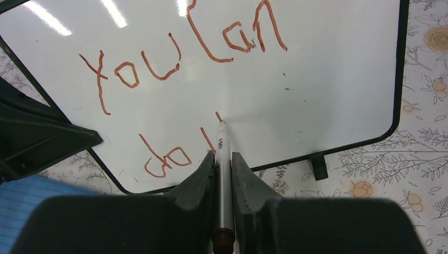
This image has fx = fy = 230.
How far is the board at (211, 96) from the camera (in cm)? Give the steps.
True size ≈ 31.4 cm
Endpoints: (43, 96), (399, 96)
Apparent size = 399 − 43 = 356 px
Depth = focal length × true size ÷ apparent size = 230 × 31.4 ÷ 356 = 20.3 cm
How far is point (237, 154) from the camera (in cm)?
13.9
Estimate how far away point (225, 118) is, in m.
0.213
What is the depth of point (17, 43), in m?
0.180
